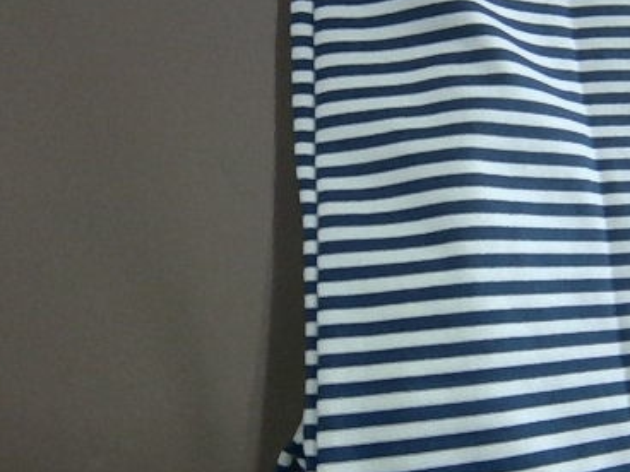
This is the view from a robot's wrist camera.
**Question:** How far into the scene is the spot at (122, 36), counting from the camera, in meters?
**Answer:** The camera is 0.193 m from the spot at (122, 36).

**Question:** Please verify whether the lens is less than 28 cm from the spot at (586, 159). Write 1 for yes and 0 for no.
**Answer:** 1

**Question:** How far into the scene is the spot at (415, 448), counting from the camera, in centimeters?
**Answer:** It's 17.5 cm away.

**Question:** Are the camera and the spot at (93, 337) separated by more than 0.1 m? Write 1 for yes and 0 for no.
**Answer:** 1

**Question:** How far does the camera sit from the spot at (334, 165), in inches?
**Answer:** About 7.6 in from the camera.

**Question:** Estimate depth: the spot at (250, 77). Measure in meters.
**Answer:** Estimated at 0.197 m.

